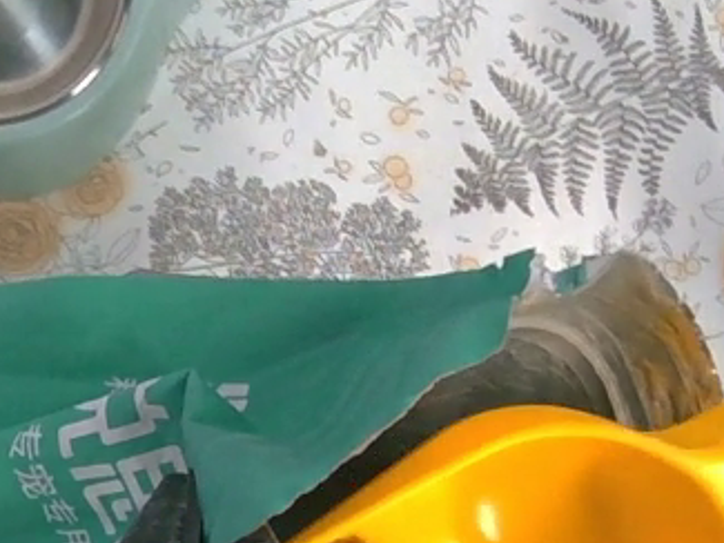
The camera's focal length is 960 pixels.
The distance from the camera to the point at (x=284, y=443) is 5.7 inches.
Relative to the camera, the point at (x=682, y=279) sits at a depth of 19.8 inches.
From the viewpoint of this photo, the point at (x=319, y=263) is 17.9 inches away.
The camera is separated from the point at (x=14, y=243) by 16.5 inches.
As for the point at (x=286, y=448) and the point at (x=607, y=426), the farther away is the point at (x=607, y=426).
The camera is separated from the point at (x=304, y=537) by 6.6 inches.
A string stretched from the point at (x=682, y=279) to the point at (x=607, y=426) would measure 13.9 inches.
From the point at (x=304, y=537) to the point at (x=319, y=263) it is 11.5 inches.
